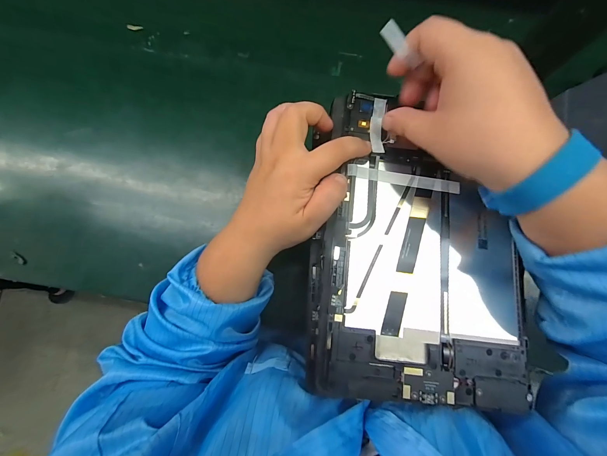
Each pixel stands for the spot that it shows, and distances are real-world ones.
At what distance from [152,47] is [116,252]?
30.6cm

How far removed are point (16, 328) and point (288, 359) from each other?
1.520 meters

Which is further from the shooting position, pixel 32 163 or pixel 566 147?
pixel 32 163

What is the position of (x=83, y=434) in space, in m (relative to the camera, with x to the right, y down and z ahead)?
(-0.145, 0.136, 0.181)

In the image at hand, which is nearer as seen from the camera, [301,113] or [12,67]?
[301,113]

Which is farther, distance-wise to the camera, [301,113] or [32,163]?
[32,163]

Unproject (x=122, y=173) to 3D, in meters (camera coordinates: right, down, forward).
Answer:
(-0.244, -0.074, 0.369)

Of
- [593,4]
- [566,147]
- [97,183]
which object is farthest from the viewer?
[97,183]

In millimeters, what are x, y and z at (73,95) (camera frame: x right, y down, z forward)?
(-328, -189, 390)

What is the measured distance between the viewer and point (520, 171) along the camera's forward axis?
6.08 inches

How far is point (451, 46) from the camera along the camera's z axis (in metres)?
0.158

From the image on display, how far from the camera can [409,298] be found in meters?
0.208

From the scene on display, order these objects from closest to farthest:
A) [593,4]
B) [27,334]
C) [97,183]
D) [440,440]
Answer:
[440,440], [593,4], [97,183], [27,334]

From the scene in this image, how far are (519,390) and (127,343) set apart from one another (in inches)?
13.31

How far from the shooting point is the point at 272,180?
0.217 metres

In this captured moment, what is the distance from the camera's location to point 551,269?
17.2 centimetres

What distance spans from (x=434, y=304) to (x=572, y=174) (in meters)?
0.115

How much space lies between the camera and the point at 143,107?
387mm

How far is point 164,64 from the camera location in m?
0.400

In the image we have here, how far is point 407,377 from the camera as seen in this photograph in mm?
193

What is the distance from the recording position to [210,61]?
1.311 ft

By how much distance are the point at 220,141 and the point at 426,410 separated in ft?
1.238

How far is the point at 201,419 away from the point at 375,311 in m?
0.155
